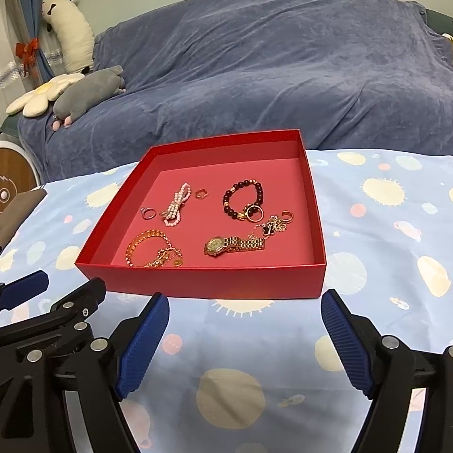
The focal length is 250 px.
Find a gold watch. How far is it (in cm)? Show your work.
Location: (217, 245)
Edge pixels: (204, 248), (264, 239)
Size in the image = sqrt((264 - 204)^2 + (248 - 239)^2) = 61 px
Real size: about 6.3 cm
Distance from the camera = focal length * real size / size in the image = 250 * 6.3 / 61 = 25.8 cm
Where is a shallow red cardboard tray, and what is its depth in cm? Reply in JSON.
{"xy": [288, 269], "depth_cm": 17.7}
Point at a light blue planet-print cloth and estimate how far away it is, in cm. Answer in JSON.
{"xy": [448, 250], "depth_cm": 21.1}
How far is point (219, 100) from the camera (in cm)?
75.2
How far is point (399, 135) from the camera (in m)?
0.685
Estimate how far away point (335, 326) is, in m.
0.095
